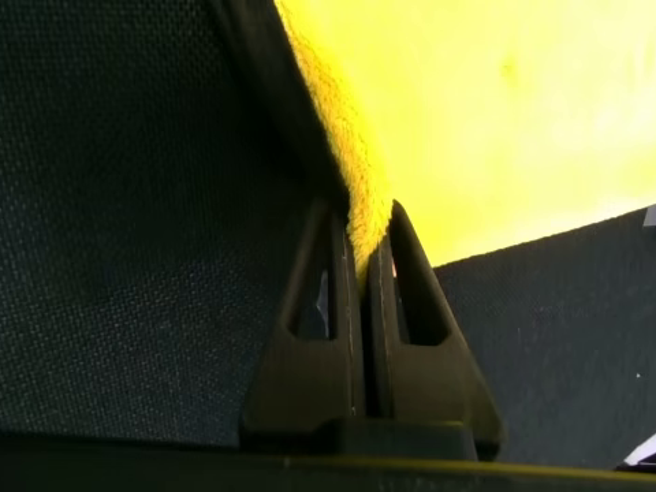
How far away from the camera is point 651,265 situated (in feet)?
0.891

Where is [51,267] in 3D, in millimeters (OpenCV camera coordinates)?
(-67, 5, 102)

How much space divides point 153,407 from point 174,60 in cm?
9.7

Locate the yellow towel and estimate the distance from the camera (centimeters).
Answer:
[529, 111], 18.0 centimeters

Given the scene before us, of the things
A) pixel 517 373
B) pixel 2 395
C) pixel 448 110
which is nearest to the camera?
pixel 2 395

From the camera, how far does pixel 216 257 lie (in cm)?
12.5

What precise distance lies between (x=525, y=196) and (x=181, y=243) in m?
0.144

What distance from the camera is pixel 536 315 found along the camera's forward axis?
0.735ft

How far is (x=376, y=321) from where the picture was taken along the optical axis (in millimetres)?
94

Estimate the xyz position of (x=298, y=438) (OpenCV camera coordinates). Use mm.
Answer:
(-5, 32, 74)

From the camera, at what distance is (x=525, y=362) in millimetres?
231

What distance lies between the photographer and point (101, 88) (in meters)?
0.098

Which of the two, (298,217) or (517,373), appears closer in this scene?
(298,217)

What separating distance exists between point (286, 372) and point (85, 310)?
61 mm

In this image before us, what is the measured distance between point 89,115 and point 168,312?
0.055m

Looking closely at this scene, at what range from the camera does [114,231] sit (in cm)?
10.8

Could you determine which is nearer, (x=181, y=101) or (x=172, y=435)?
(x=181, y=101)

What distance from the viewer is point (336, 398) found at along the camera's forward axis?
7.9 centimetres
